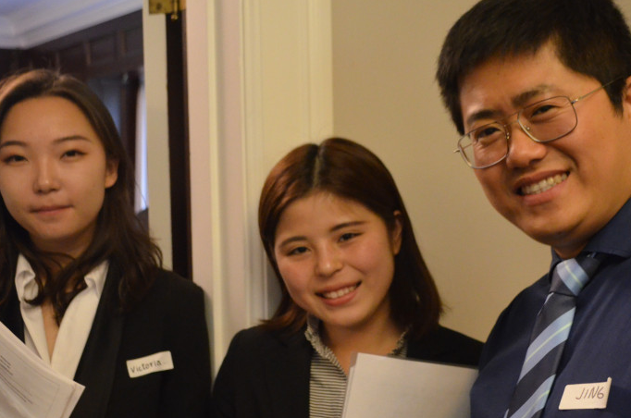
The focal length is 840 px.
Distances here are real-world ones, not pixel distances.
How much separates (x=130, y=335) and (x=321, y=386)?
0.41 meters

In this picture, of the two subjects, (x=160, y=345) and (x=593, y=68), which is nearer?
(x=593, y=68)

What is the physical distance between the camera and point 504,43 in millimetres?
1219

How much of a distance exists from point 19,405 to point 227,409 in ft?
1.31

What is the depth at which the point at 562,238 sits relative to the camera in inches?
49.1

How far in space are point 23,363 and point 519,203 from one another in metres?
0.93

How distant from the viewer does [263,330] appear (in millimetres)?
1752

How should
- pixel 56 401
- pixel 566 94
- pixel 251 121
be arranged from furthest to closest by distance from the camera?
pixel 251 121 → pixel 56 401 → pixel 566 94

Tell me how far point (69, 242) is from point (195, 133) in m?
0.37

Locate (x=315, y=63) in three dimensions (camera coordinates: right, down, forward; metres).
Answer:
(0.00, -0.32, 1.83)

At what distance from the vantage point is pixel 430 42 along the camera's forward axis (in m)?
2.00

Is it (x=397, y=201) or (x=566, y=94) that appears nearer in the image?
(x=566, y=94)

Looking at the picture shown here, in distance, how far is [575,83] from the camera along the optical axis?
1.19m

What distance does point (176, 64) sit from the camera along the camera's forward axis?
205 cm

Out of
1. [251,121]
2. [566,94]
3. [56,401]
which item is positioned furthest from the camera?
[251,121]

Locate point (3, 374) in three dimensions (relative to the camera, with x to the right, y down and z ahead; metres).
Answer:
(-0.58, 0.31, 1.57)

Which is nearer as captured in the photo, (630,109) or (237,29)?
(630,109)

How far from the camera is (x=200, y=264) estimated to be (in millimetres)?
1944

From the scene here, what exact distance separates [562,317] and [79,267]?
1053 mm

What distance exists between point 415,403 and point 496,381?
169mm

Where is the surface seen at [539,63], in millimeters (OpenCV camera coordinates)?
(325, -211, 1201)

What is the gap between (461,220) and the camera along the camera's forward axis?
205cm

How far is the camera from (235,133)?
182 cm
